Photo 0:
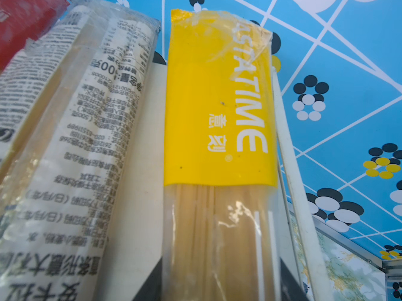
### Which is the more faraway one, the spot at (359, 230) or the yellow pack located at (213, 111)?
the spot at (359, 230)

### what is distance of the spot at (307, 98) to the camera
33 cm

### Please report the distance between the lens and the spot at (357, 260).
48 cm

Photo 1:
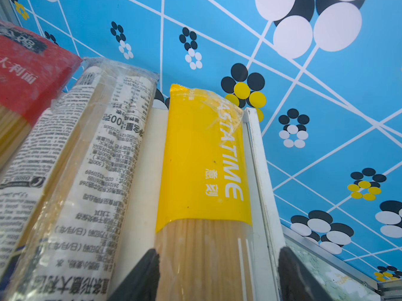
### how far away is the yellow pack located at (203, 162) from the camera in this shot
16 cm

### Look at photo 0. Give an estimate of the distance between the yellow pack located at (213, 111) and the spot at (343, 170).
42 cm

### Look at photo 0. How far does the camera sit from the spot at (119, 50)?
15 cm

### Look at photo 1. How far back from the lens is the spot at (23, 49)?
19 cm

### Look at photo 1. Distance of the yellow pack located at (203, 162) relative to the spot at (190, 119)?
5 cm

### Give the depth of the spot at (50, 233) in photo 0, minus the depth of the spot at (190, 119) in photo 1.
-10 cm

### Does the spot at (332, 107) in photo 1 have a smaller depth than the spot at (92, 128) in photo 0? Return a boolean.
false

